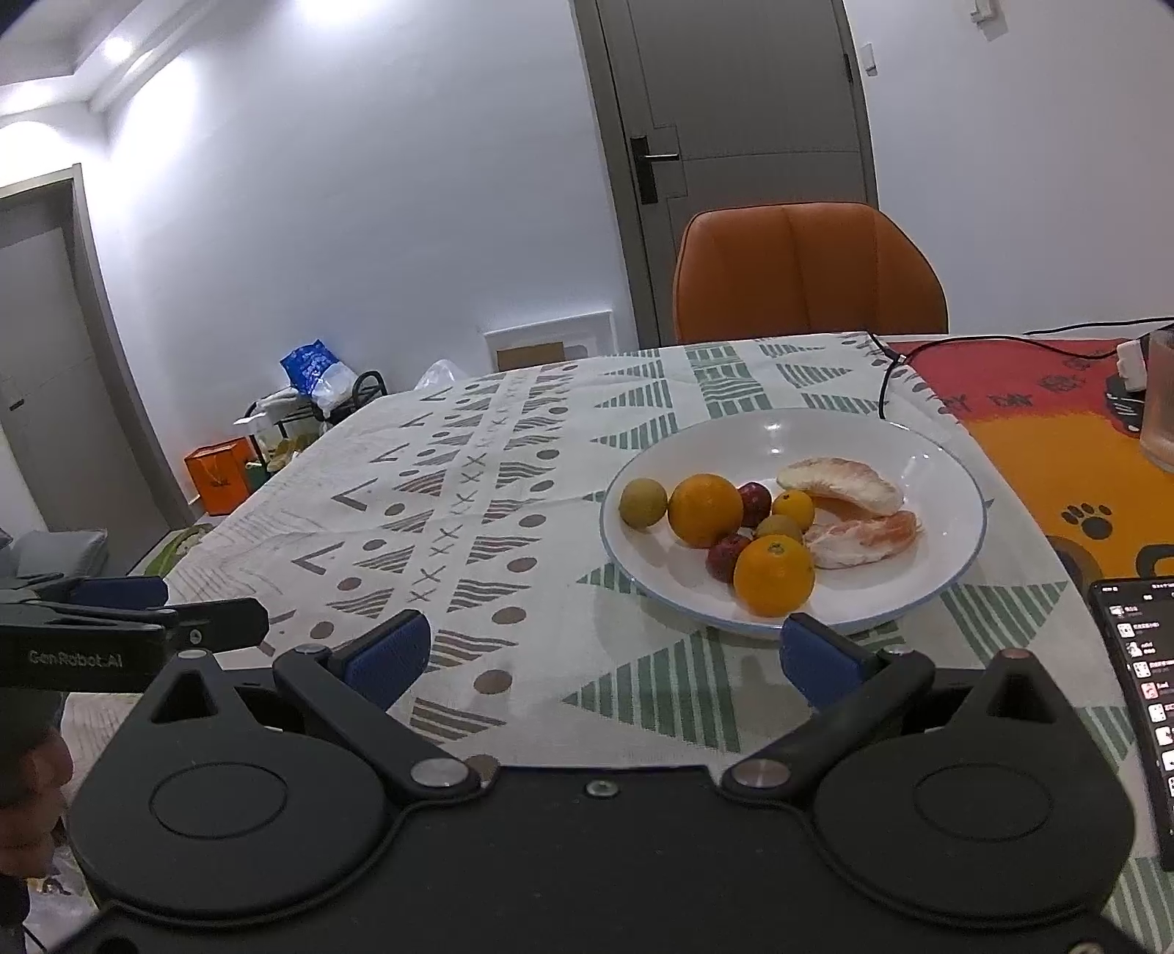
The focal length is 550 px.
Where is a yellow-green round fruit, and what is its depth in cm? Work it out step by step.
Pixel: (642, 501)
Edge pixels: (635, 527), (651, 479)
Span in the image = √((651 - 635)² + (527 - 479)²) = 51 px
Physical span ≈ 2.7 cm
Depth = focal length × physical span / span in the image = 550 × 2.7 / 51 = 29.1 cm
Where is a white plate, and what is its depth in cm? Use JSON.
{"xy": [743, 448], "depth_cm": 34.6}
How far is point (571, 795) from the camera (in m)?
0.053
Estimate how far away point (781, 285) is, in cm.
82.6
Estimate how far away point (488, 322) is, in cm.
184.2
